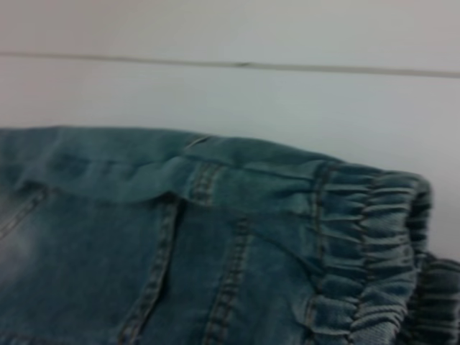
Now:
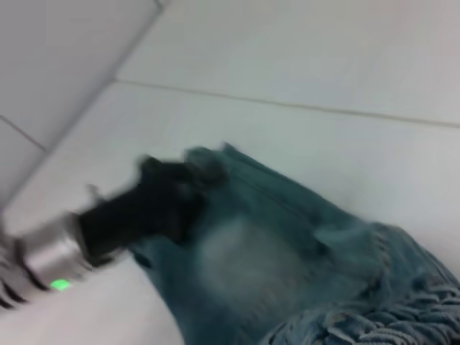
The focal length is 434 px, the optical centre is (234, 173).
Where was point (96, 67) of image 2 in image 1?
out of view
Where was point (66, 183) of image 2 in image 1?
out of view
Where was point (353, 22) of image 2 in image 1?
out of view
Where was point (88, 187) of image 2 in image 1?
out of view
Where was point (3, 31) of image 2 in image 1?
out of view
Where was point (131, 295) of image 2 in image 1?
out of view
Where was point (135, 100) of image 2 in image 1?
out of view
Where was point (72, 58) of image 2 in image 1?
out of view
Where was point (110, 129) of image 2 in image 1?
out of view
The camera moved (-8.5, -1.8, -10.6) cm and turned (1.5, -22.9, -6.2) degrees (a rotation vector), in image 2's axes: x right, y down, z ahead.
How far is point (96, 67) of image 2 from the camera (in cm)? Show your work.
Match in image 1: out of view, so can't triangulate
Depth by eye ≈ 88.3 cm
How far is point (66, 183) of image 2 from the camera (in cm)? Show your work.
Match in image 1: out of view, so can't triangulate
Depth by eye ≈ 74.1 cm
